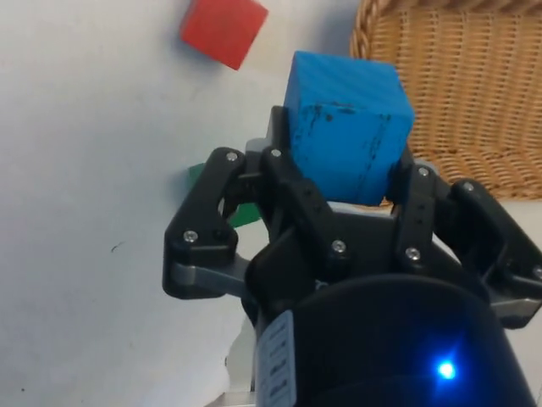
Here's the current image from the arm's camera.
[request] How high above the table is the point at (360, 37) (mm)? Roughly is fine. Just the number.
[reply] 67
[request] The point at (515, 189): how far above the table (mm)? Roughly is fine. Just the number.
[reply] 52
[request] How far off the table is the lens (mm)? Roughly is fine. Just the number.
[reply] 447
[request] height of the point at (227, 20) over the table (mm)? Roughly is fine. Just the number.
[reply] 50
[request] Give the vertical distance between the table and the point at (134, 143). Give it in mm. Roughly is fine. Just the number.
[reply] 0
